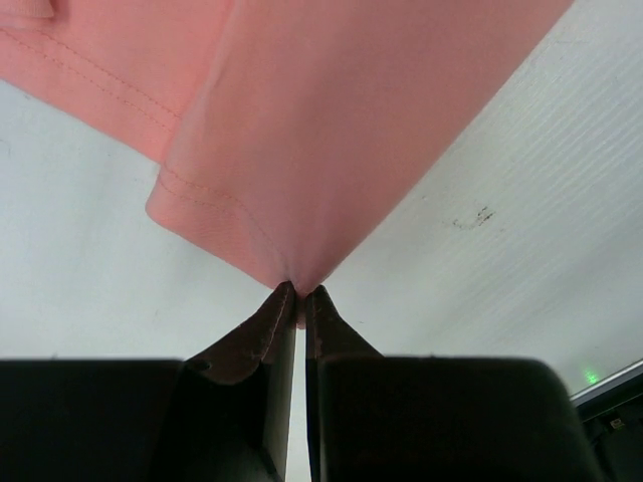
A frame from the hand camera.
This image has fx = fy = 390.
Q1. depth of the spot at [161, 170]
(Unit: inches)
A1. Roughly 6.4 inches

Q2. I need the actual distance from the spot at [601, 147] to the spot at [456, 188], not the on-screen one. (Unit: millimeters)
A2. Roughly 54 millimeters

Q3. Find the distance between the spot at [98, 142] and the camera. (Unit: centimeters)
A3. Roughly 16.1 centimeters

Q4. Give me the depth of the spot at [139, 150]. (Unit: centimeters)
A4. Roughly 16.0 centimeters

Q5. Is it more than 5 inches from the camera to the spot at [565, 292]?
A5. Yes

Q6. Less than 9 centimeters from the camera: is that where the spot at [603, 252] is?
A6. No

